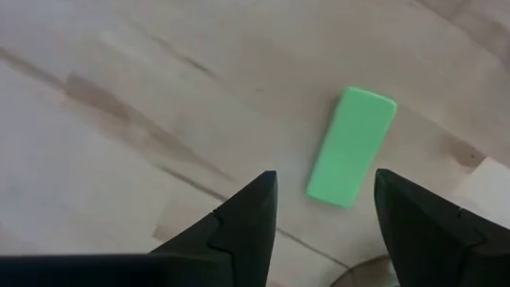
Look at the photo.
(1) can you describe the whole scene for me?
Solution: a green rectangular block lies on a pale wooden surface with brownish streaks and a knot in the grain. two dark gripper fingers reach in from the bottom of the view. there's also a whitish object at the right edge and part of something brownish and rounded at the bottom.
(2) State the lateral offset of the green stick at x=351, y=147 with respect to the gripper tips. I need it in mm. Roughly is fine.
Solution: 10 mm right.
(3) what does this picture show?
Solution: it's a close view of a gripper's dark fingers over a light wood surface with a green block on it.
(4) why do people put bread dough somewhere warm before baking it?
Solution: warmth helps the yeast work faster so the dough rises.
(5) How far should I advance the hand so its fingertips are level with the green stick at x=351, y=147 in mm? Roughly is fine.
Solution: 27 mm.
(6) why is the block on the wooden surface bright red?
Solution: it isn't red, the block is green.
